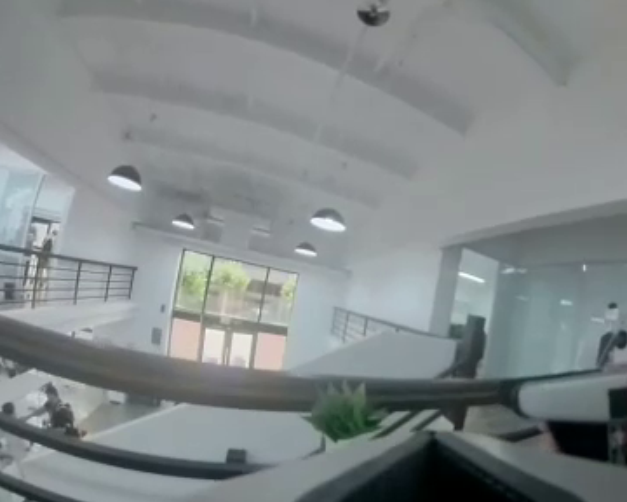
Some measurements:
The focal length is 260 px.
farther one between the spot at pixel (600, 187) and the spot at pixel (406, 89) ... The spot at pixel (406, 89).
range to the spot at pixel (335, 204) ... 6.44 m.
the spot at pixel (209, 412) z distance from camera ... 1.90 m.
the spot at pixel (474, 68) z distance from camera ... 2.35 m.
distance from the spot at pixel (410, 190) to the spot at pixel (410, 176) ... 0.26 m.
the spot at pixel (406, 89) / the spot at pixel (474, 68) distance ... 0.89 m.
